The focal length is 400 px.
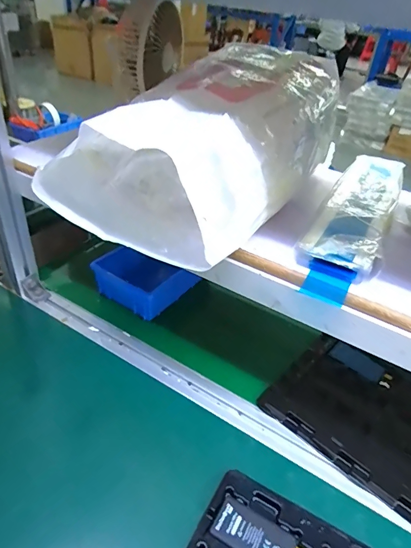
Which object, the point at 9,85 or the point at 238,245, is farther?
the point at 9,85

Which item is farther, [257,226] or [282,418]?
[282,418]

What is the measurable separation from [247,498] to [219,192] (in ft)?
1.079

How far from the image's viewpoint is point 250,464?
1.607 feet

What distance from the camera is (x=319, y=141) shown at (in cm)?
49.0

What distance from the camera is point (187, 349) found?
675mm

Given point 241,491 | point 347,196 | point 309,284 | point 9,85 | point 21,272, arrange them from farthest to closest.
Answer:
point 9,85
point 21,272
point 347,196
point 241,491
point 309,284

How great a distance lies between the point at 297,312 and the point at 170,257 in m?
0.143

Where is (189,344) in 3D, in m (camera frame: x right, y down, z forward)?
(-0.027, 0.120, 0.675)

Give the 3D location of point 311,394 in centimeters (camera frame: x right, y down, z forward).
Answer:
(14.7, 16.7, 55.1)

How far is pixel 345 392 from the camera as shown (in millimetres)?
559

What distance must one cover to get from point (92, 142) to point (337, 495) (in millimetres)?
458

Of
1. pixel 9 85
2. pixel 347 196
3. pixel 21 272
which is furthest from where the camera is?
pixel 9 85

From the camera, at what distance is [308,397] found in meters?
0.547

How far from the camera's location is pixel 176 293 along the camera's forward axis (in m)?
0.667

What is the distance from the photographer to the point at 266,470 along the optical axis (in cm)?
48.0

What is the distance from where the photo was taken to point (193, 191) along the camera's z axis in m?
0.337

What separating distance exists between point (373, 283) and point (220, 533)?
0.976 ft

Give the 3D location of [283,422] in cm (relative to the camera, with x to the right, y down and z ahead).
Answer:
(10.2, 19.3, 51.7)

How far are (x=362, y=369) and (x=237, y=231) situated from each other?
343mm

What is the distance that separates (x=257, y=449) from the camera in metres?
0.495

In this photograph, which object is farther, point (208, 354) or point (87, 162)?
point (208, 354)

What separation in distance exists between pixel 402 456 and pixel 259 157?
40.3cm
